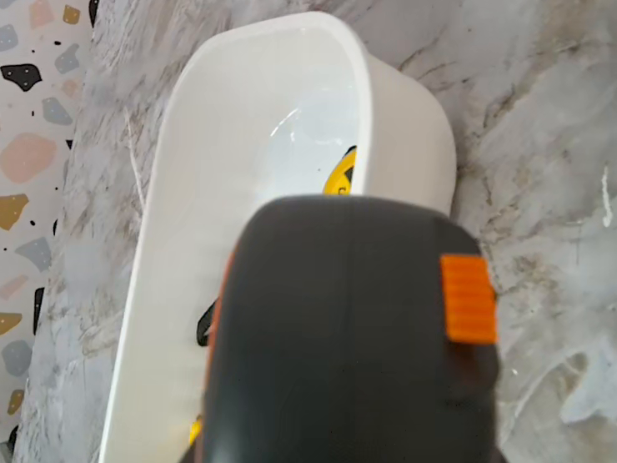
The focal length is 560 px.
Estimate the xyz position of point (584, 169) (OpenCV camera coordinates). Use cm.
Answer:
(9.3, -2.0, 18.3)

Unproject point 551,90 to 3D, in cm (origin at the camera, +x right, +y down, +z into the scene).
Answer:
(8.8, -4.8, 19.4)

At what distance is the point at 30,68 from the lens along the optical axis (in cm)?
68.8

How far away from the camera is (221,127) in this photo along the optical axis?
304 millimetres

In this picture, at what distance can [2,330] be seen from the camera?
71.2 centimetres

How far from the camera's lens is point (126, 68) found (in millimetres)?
551

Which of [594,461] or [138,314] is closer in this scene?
[594,461]

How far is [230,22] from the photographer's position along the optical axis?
0.391 metres

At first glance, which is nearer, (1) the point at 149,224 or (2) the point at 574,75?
(2) the point at 574,75

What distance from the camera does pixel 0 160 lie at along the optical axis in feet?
2.243

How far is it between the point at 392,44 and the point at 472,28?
4.7 centimetres

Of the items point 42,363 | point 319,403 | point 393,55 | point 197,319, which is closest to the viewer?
point 319,403

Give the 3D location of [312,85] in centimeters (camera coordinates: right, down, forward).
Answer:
(0.2, -6.9, 27.7)

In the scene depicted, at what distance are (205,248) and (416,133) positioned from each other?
15.8cm

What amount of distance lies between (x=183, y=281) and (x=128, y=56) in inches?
12.65

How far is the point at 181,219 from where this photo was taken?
1.008ft

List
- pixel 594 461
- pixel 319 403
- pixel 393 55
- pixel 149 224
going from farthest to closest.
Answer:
pixel 149 224
pixel 393 55
pixel 594 461
pixel 319 403

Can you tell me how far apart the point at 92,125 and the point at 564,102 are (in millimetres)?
532

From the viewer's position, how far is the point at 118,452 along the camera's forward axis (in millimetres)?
305

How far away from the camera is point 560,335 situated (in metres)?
0.188

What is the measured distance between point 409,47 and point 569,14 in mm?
78

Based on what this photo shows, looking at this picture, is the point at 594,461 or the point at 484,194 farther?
the point at 484,194

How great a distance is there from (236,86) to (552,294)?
6.95 inches
